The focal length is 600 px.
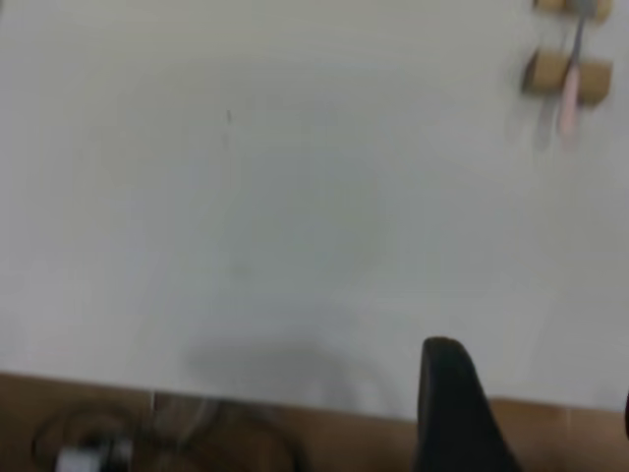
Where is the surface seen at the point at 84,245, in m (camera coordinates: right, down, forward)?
(-0.185, 0.002, 0.474)

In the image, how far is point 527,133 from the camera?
1.613 ft

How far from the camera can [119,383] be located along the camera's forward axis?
1.489 feet

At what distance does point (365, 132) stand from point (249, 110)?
0.10m

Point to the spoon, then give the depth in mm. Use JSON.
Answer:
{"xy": [570, 93], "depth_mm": 467}

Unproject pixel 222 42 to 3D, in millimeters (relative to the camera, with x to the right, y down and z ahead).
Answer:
(-83, -170, 512)

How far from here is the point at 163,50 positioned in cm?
51.0

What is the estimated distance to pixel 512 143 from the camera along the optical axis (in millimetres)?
490

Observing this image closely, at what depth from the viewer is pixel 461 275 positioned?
0.47 meters

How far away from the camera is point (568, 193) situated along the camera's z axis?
48.0cm

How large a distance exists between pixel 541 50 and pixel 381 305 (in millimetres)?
235

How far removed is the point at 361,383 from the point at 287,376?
0.06 metres

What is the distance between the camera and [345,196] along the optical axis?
1.577 ft

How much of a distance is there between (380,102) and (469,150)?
0.270 ft

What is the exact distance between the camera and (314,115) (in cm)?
49.6
